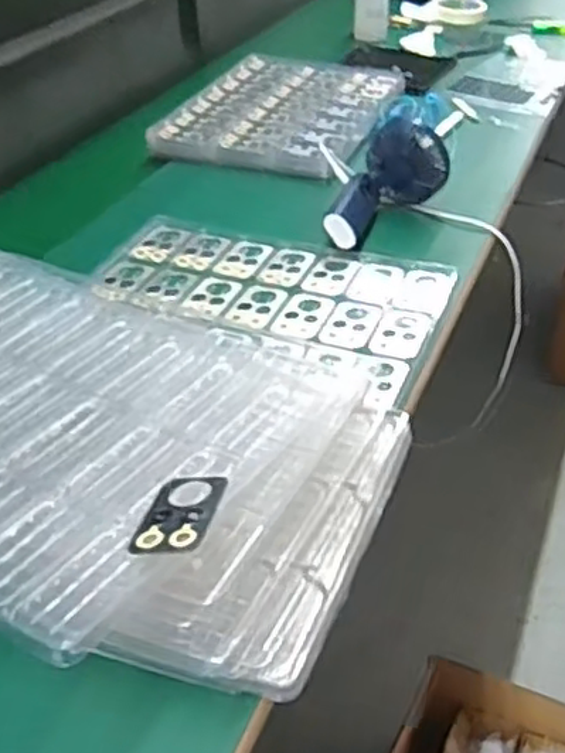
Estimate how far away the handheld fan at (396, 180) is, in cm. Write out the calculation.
Edges: (323, 230), (442, 137)
Physical size ≈ 15.3 cm
Size in the image = √((442 − 323)² + (230 − 137)²) = 151 px
Focal length ≈ 840 px
Depth = focal length × physical size ÷ size in the image = 840 × 15.3 ÷ 151 = 85.1 cm
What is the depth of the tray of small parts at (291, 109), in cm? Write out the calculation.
Edges: (146, 147), (405, 82)
Physical size ≈ 33.7 cm
Size in the image = √((405 − 146)² + (147 − 82)²) = 267 px
Depth = focal length × physical size ÷ size in the image = 840 × 33.7 ÷ 267 = 106.0 cm
